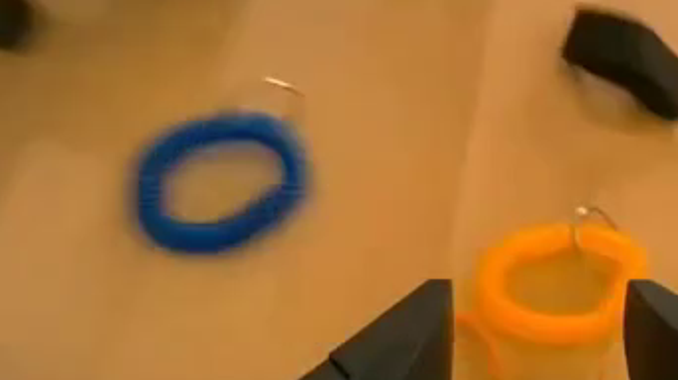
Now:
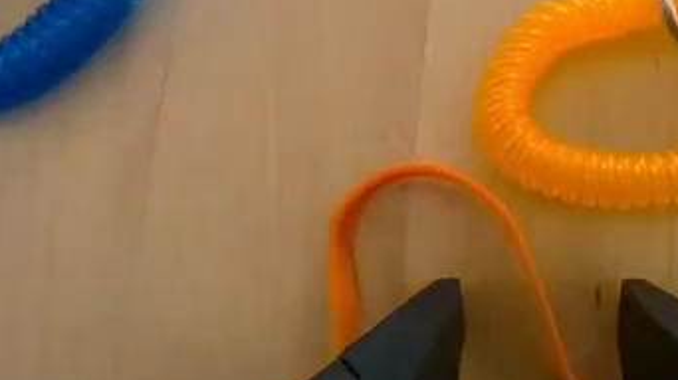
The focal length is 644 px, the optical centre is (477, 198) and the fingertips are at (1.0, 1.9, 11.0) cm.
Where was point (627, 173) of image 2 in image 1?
[552, 325]
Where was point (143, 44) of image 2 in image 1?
[293, 229]
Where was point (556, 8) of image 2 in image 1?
[519, 234]
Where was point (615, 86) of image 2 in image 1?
[546, 279]
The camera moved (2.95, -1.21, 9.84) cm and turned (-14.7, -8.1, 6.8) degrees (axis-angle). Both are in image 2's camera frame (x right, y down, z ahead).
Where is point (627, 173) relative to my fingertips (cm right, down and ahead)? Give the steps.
Same point in image 1: (552, 325)
Lens distortion: small, but the parallax is too slight for a reliable depth
Depth ≈ 10.3 cm
Right of the camera = (x − centre x) × depth / focal length = (627 − 477) × 10.3 / 644 = 2.4 cm
Down from the camera = (y − centre y) × depth / focal length = (173 − 198) × 10.3 / 644 = -0.4 cm
From the fingertips = (right, down, depth) − fingertips = (2.4, -0.4, 10.3) − (1.0, 1.9, 11.0) = (1.4, -2.3, -0.7) cm
If I closed now, would that point be between the fingertips? no
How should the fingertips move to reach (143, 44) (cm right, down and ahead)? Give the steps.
Same point in image 1: (293, 229)
Lens distortion: small
With the camera's turn undone = (293, 229) rotated by (14.7, 8.1, -6.8) degrees = (381, 80)
Shift in x = 381 − 143 = 238 px
Pixels from centre = 381 − 477 = -96 px
Depth = (focal length × move right − pixels from centre × move ahead) / shift = (644 × 2.95 − (-96) × 9.84) / 238 = (1899.8 − (-944.64)) / 238 = 2844.44 / 238 = 12.0 cm
Right of the camera = (x − centre x) × depth / focal length = (143 − 477) × 12.0 / 644 = -6.2 cm
Down from the camera = (y − centre y) × depth / focal length = (44 − 198) × 12.0 / 644 = -2.9 cm
From the fingertips = (right, down, depth) − fingertips = (-6.2, -2.9, 12.0) − (1.0, 1.9, 11.0) = (-7.2, -4.8, 1.0) cm
If I closed now, would that point be between the fingertips? no
